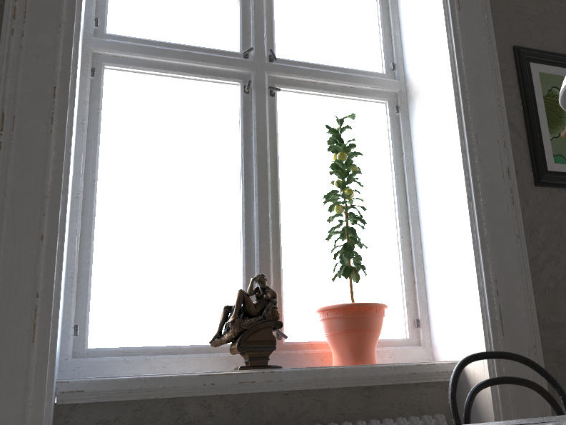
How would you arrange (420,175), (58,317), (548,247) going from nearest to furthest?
(58,317), (548,247), (420,175)

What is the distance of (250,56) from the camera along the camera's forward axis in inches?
103

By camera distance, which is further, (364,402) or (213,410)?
(364,402)

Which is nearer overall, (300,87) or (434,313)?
(434,313)

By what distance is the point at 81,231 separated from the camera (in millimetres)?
2241

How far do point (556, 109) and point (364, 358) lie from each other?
4.28 feet

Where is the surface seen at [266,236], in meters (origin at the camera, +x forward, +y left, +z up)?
(2.40, 0.06, -0.09)

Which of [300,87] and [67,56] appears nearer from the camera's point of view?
[67,56]

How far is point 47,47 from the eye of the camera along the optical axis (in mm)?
1940

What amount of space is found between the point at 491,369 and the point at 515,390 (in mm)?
103

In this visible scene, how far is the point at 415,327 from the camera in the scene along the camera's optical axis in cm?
250

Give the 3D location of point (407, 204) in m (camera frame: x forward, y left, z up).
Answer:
(2.64, -0.53, 0.03)

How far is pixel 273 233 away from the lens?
2441 mm

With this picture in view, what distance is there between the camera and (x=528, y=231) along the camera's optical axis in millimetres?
2315

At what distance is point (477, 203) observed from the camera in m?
2.25

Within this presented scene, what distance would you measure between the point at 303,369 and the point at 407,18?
1636mm

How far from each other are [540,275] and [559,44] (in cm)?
106

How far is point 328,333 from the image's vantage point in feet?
7.32

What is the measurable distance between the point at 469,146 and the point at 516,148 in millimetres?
238

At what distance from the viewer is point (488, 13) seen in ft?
8.26

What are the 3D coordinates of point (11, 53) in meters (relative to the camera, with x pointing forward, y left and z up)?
(1.90, 0.78, 0.46)

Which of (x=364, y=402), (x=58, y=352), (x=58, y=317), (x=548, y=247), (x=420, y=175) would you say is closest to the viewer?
(x=58, y=317)

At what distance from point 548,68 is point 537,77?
8 cm
